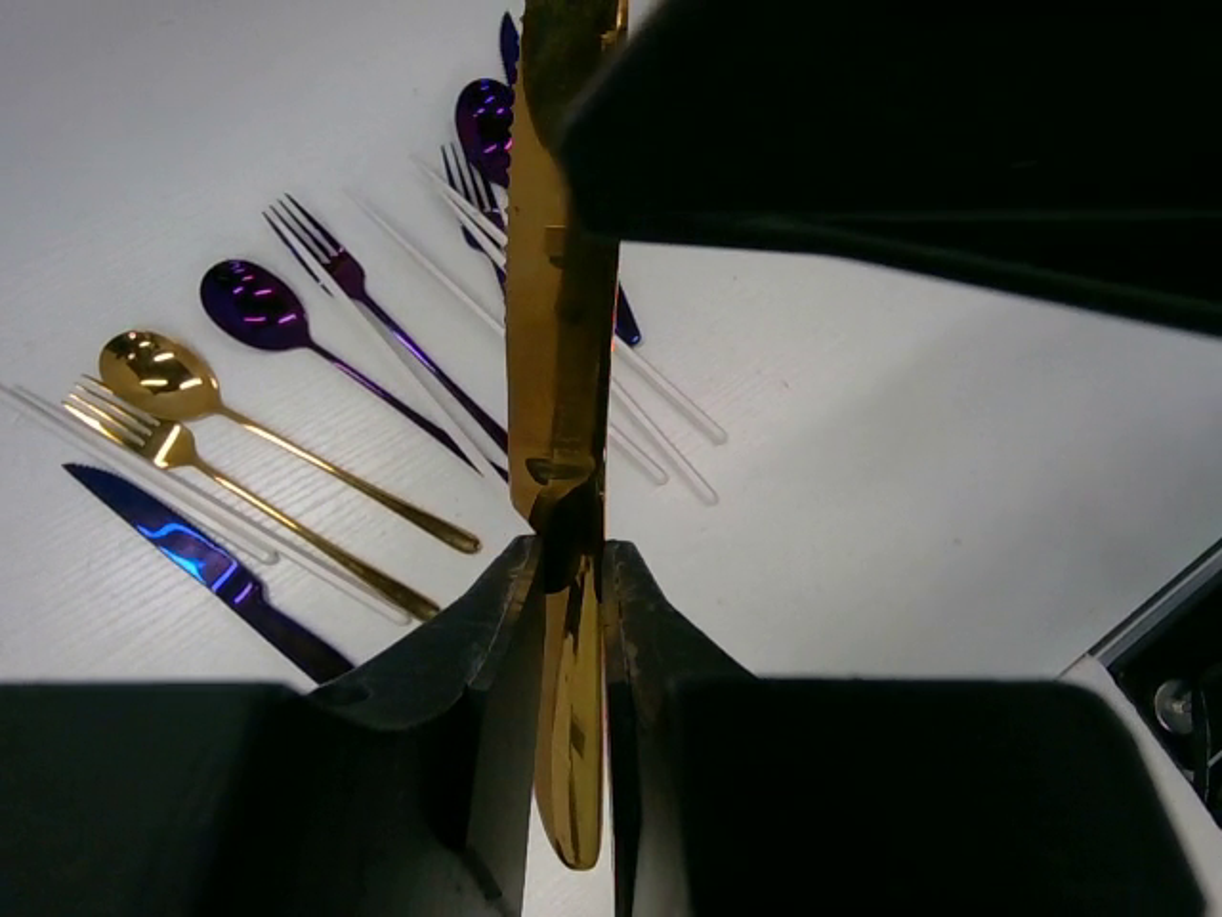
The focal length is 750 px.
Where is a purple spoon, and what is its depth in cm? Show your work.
Location: (252, 304)
Endpoints: (205, 273), (451, 438)
Size in the image = sqrt((451 - 205)^2 + (438 - 273)^2) = 296 px
Real size: about 14.7 cm
Distance from the camera = focal length * real size / size in the image = 750 * 14.7 / 296 = 37.2 cm
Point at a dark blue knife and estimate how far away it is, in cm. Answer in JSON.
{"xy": [180, 539], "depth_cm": 37.3}
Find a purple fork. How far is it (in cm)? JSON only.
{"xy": [312, 234], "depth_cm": 40.4}
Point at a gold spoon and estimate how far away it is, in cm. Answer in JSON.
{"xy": [146, 367], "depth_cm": 36.3}
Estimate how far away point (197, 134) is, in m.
0.41
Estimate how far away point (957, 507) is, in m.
0.42
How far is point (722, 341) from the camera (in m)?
0.42
